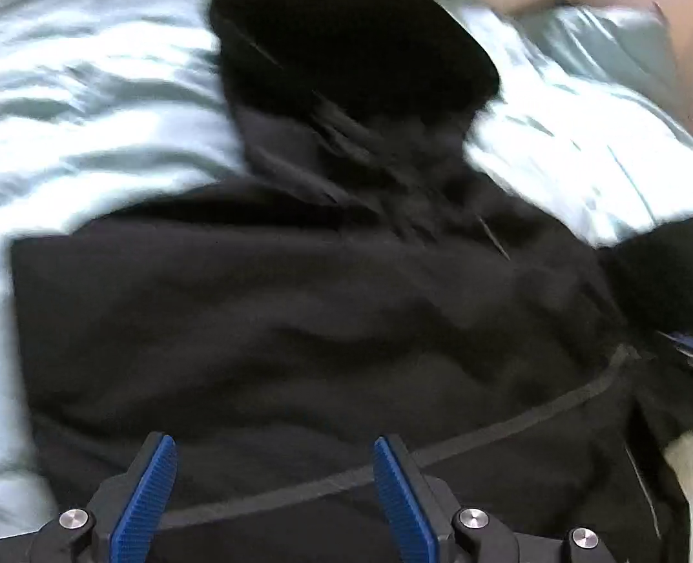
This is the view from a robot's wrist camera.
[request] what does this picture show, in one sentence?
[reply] a robot gripper with blue-padded fingers is over a black garment lying on shiny, pale fabric.
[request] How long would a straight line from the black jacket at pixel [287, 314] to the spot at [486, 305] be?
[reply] 152 mm
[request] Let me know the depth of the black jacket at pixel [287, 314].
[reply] 216 mm
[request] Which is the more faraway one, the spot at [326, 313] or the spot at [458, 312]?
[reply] The spot at [458, 312]
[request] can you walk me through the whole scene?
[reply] a black garment with a hood or high collar is spread out over shiny, pale bedding or fabric, with a lighter grey stripe running across its lower part. two dark gripper fingers with blue ridged pads reach in from the bottom edge. a bit of another dark shape shows at the right side.
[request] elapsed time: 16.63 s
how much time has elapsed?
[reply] 16.63 s
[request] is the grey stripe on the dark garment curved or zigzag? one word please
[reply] curved
